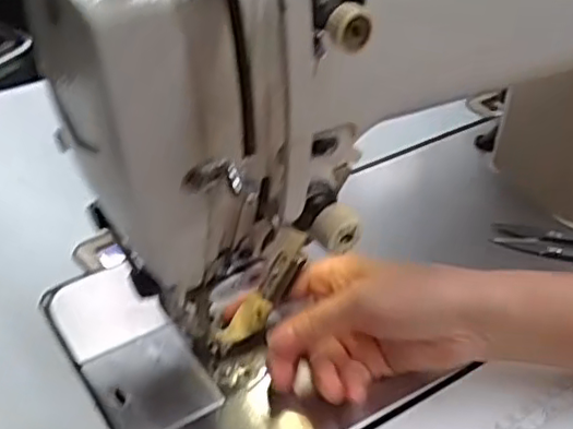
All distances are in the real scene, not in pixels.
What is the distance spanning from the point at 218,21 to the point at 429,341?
0.192 m

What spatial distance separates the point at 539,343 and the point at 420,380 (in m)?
0.067

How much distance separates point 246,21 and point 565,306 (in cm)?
21.5

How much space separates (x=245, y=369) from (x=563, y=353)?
0.171 m

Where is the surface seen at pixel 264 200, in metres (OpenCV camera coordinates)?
(-0.009, -0.005, 0.292)

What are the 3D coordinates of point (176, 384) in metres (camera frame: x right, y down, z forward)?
(-0.060, 0.093, 0.375)

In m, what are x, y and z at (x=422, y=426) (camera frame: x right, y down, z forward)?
(0.072, 0.112, 0.355)

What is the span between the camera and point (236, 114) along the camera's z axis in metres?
0.257

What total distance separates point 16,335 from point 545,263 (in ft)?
1.096

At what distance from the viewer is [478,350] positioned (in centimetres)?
34.8

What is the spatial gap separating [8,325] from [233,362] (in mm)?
135

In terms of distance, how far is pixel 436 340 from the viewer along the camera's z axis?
34.5 centimetres

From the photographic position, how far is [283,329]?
360 mm

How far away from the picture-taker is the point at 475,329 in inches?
13.42

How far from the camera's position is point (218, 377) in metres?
0.378

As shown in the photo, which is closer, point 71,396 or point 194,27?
point 194,27

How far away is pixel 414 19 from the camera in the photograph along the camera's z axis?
0.335m

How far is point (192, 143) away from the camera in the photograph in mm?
254

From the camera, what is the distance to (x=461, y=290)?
0.339 m
